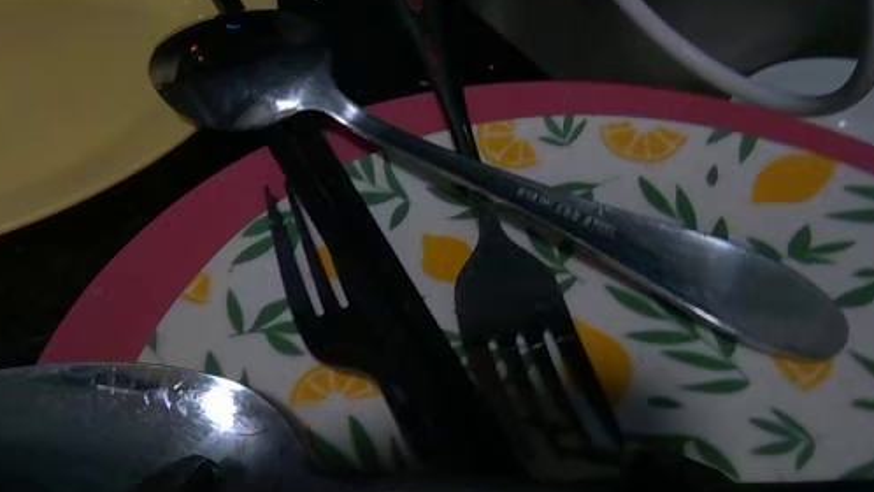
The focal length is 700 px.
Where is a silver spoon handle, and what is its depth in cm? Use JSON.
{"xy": [720, 282], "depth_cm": 14.6}
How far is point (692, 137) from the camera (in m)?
0.174
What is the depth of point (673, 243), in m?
0.150
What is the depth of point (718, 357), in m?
0.142
